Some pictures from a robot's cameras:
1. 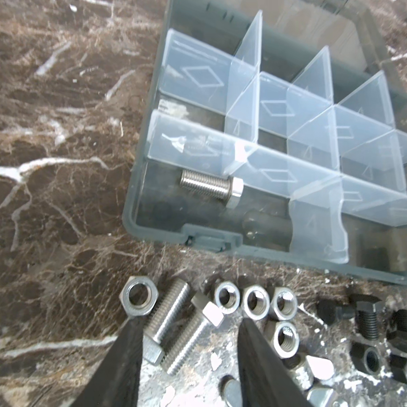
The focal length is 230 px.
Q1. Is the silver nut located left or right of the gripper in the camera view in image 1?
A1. Left.

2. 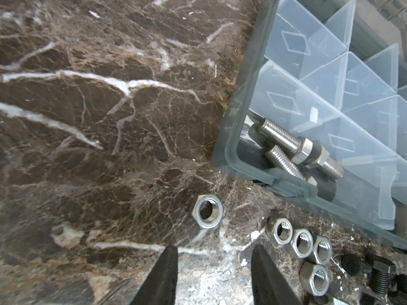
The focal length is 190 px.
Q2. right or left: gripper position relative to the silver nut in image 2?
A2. Left.

